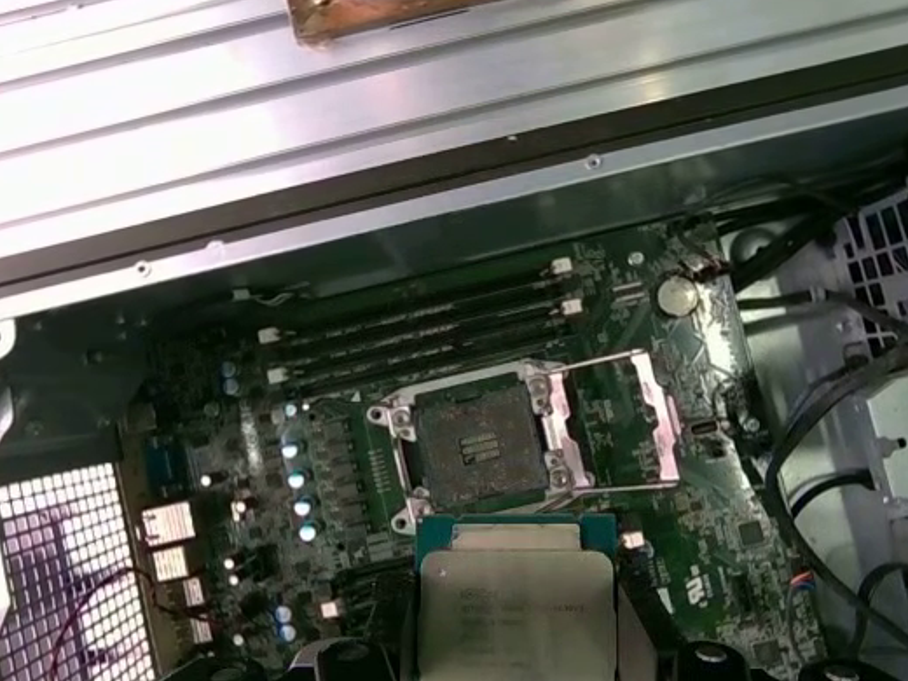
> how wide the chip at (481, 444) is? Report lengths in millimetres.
It measures about 60 mm.
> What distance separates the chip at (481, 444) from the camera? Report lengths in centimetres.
It's about 34.4 cm away.
